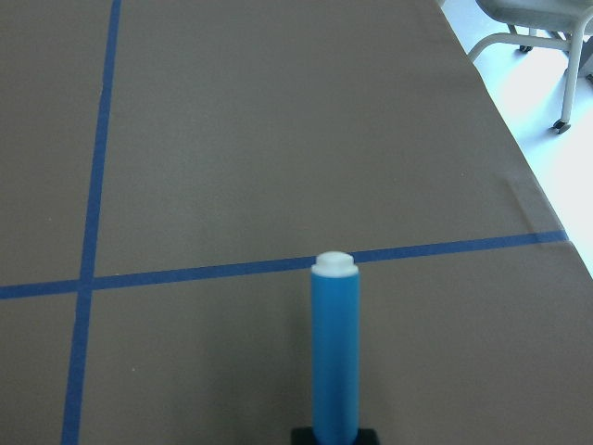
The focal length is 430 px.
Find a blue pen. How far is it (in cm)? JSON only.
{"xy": [334, 273], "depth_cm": 18.4}
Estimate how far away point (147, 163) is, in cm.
37.9
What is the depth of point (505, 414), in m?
0.29
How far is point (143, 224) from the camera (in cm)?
34.6
